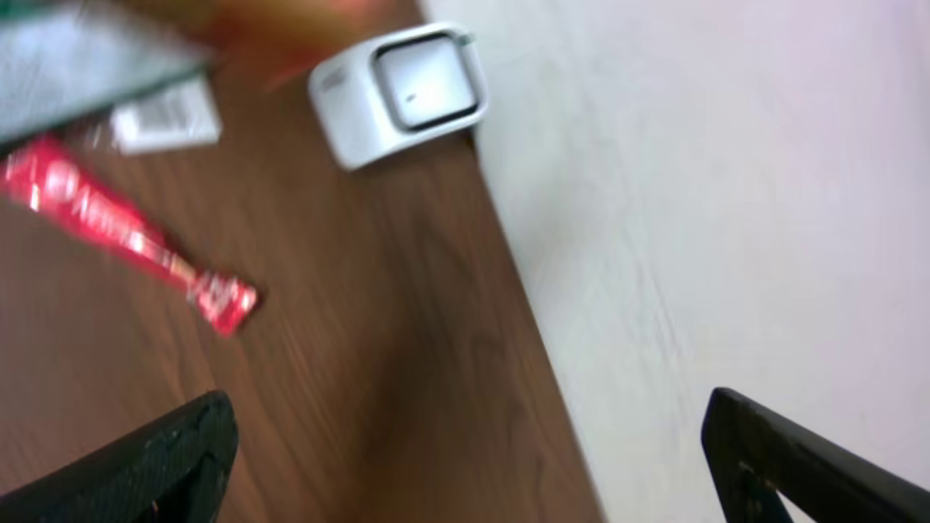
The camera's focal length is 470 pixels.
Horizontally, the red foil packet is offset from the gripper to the left.
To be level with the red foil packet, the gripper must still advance 195mm.
